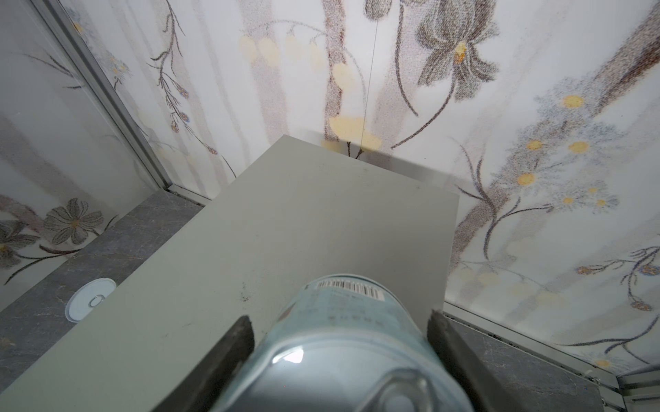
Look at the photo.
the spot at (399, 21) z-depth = 26 centimetres
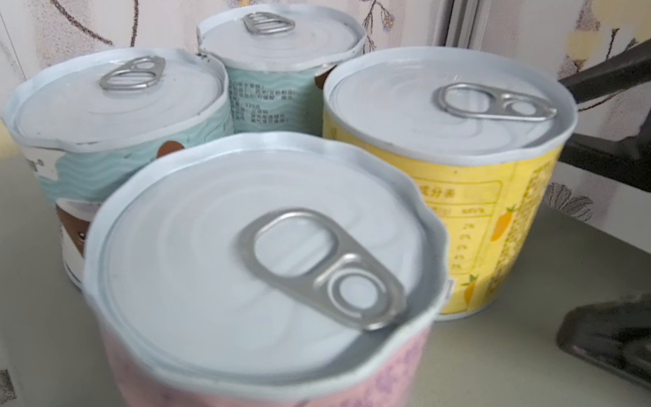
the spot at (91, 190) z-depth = 12 centimetres
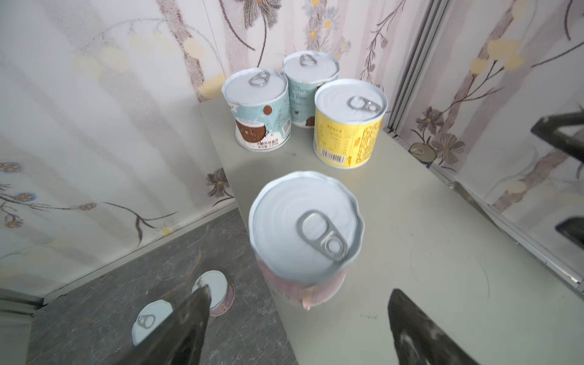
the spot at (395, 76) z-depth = 70 centimetres
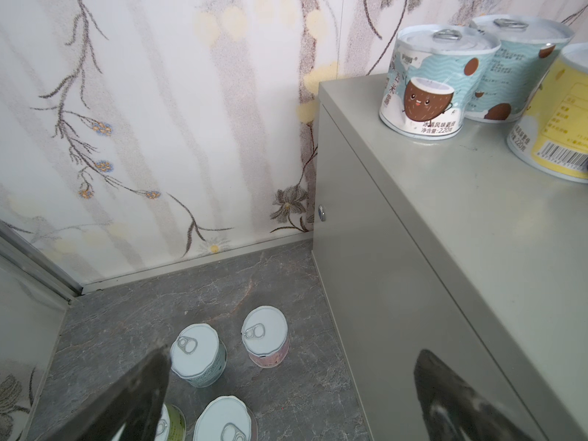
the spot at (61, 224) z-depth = 44 centimetres
